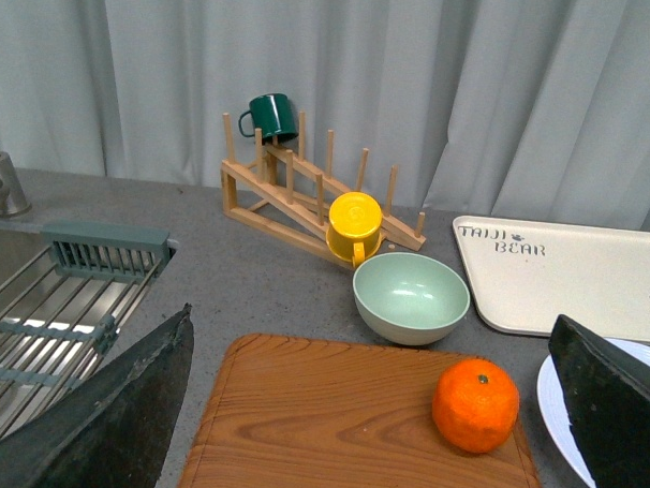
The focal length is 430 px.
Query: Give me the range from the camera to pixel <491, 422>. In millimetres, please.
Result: From the viewpoint of this photo, pixel <491, 422> is 352 millimetres away.
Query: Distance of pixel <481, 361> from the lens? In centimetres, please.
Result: Pixel <481, 361> lies at roughly 38.7 centimetres from the camera.
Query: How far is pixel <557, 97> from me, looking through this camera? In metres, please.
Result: The estimated depth of pixel <557, 97> from the camera is 0.653 metres.
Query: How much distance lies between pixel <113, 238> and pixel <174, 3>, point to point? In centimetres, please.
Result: The actual distance between pixel <113, 238> and pixel <174, 3> is close to 38.2 centimetres.
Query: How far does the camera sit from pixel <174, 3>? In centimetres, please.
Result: In camera coordinates, pixel <174, 3> has a depth of 67.6 centimetres.
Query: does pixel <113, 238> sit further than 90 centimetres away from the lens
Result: Nope.
